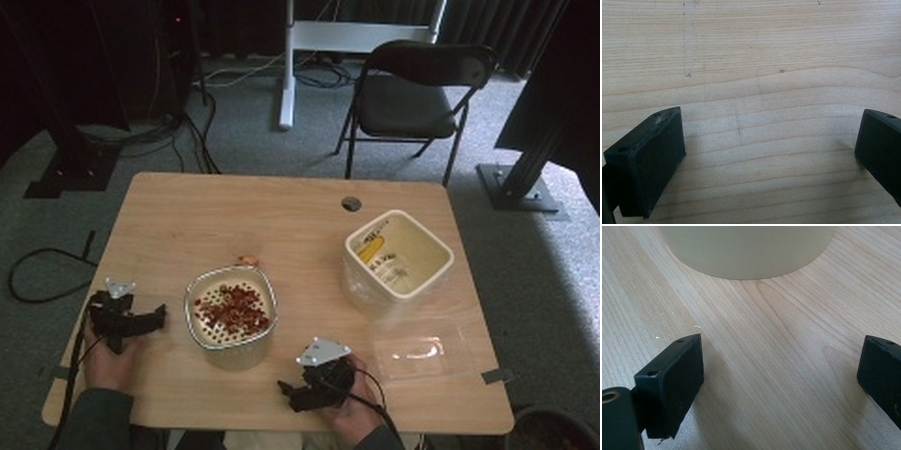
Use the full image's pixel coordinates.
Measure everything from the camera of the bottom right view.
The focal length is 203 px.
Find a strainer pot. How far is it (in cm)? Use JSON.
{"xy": [747, 249], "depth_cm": 11.1}
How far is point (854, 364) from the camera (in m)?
0.105
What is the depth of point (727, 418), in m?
0.093
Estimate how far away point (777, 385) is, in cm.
10.0
